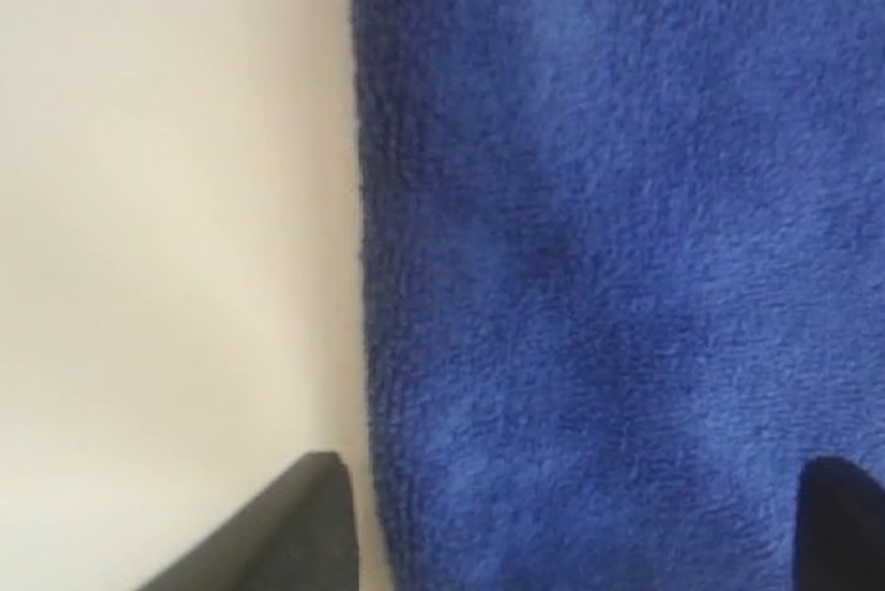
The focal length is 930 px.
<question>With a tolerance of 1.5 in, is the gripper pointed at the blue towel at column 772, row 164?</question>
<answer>No.</answer>
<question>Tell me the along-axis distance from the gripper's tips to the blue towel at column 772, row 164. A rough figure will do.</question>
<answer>0.04 m.</answer>
